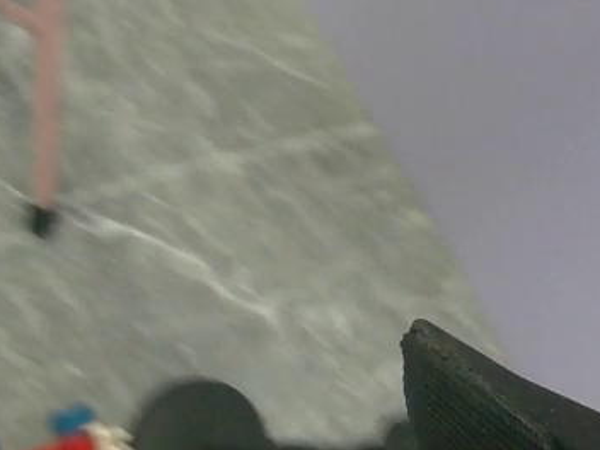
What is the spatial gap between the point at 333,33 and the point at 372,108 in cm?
7.5

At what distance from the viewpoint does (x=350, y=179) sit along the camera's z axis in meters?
0.652

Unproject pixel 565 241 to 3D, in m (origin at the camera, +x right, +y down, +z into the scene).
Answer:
(0.206, 0.013, 0.611)

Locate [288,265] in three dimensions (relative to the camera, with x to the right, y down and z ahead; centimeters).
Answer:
(-1.1, 3.2, 59.4)

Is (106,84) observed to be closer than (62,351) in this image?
No

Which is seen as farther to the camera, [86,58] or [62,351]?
[86,58]

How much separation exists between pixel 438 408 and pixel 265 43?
545 mm

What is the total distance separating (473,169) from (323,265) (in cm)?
14.9

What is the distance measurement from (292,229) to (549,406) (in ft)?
1.658

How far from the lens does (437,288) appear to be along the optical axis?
0.676 metres

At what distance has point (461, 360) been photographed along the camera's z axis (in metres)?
0.120

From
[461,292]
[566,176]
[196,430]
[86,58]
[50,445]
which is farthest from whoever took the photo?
[461,292]

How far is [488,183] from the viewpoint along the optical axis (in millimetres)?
633

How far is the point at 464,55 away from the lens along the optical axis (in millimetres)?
595

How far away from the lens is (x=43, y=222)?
0.481 metres

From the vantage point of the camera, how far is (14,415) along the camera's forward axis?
44.8 cm

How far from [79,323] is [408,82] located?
339 millimetres

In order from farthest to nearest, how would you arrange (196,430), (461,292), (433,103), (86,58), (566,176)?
(461,292) → (433,103) → (566,176) → (86,58) → (196,430)

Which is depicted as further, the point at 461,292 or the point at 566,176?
the point at 461,292

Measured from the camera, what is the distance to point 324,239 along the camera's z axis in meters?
0.621

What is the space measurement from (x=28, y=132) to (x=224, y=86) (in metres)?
0.170

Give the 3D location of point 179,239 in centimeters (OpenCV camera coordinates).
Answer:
(-9.1, 1.1, 54.5)

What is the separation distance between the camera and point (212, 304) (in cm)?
54.8
